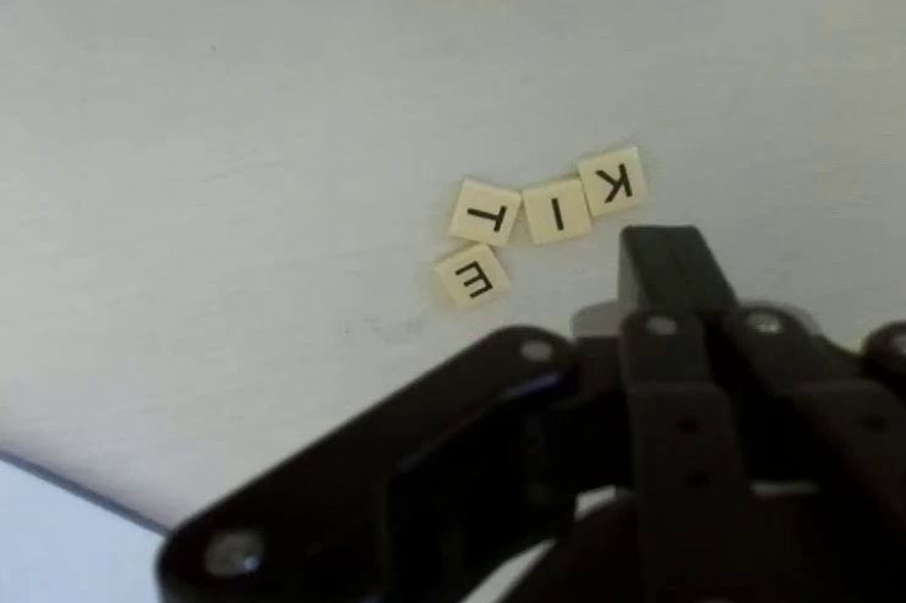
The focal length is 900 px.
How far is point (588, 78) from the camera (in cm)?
26.7
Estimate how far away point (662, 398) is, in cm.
10.3
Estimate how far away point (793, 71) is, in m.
0.268
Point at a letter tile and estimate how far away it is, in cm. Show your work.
Pixel: (556, 209)
Opposite edges: (524, 218), (586, 203)
Apparent size = sqrt((586 - 524)^2 + (218 - 203)^2) = 64 px
True size: about 2.0 cm
Distance from the camera = focal length * true size / apparent size = 900 * 2.0 / 64 = 28.1 cm
